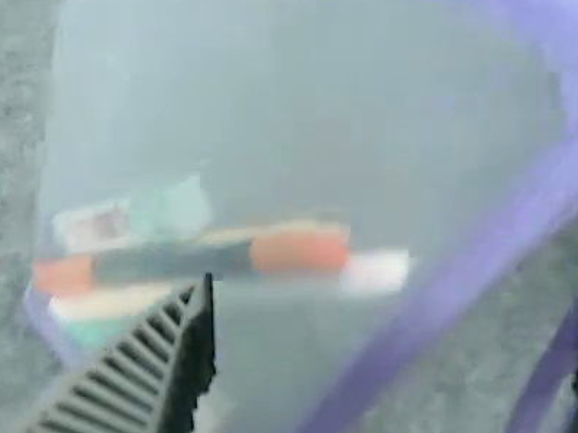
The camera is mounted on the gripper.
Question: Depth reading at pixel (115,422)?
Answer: Roughly 8.5 centimeters.

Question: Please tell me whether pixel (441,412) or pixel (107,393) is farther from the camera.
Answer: Pixel (441,412).

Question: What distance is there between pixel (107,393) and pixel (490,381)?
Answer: Roughly 23.8 centimeters.

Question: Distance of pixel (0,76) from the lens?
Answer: Roughly 31.2 centimeters.

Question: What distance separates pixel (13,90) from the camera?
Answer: Roughly 31.0 centimeters.

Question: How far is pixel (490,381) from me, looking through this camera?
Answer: Roughly 29.4 centimeters.

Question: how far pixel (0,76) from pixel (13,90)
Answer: Roughly 1.1 centimeters.

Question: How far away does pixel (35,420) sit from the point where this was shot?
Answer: Roughly 8.5 centimeters.

